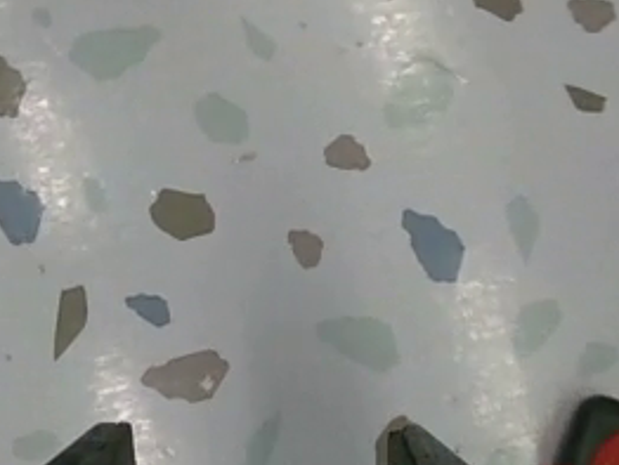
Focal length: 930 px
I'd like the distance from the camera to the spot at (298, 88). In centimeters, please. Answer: 22.9 centimeters
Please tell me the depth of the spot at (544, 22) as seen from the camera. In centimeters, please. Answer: 22.9 centimeters
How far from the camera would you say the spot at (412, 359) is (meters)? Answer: 0.220 meters
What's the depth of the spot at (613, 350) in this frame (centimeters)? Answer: 21.9 centimeters
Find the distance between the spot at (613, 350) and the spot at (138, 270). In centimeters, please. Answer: 11.4 centimeters
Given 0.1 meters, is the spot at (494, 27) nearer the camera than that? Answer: no
